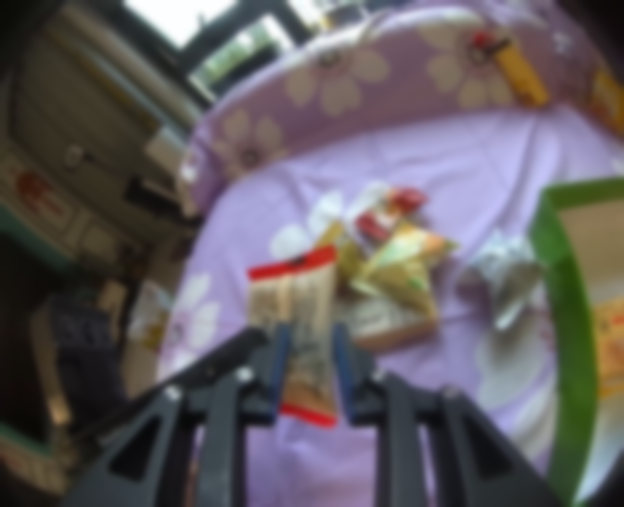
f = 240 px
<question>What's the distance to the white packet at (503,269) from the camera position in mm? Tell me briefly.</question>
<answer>Maybe 142 mm.</answer>
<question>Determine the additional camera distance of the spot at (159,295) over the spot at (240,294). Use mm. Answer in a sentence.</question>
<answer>That's about 457 mm.</answer>
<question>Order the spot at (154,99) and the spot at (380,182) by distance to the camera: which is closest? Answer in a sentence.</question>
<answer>The spot at (380,182) is nearer.</answer>
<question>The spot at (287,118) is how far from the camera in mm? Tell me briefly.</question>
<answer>Roughly 466 mm from the viewpoint.</answer>
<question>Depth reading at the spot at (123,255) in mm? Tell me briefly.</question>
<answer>1782 mm.</answer>
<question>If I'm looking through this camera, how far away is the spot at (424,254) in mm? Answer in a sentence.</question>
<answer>The depth is 198 mm.</answer>
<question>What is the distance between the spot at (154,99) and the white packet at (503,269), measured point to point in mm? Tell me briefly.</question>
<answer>Approximately 1446 mm.</answer>
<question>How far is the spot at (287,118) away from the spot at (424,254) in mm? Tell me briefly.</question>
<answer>Roughly 446 mm in a straight line.</answer>
